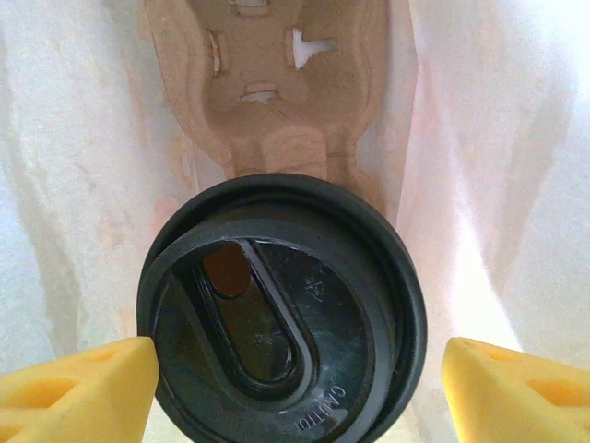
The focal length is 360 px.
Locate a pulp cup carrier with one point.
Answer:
(277,92)

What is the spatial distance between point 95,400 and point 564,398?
90 mm

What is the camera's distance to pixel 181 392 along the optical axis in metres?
0.108

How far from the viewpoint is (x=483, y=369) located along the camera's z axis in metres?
0.074

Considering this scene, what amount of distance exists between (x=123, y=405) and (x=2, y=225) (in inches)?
6.00

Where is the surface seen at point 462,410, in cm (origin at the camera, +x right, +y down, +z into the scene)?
(3.8, 4.5, 8.4)

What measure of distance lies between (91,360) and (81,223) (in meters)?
0.120

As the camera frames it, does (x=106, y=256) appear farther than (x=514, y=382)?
Yes

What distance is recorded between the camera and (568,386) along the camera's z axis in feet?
0.227

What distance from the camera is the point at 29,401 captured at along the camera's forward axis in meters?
0.070

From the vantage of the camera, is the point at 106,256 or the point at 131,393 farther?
the point at 106,256

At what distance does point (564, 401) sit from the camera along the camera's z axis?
2.74 inches

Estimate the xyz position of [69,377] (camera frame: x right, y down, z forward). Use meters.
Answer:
(-0.045, 0.031, 0.070)

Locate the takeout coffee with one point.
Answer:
(281, 318)

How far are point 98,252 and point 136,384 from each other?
11.9cm

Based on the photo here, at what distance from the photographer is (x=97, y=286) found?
7.45 inches

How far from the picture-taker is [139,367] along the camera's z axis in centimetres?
8.4

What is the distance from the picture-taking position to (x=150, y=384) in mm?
91
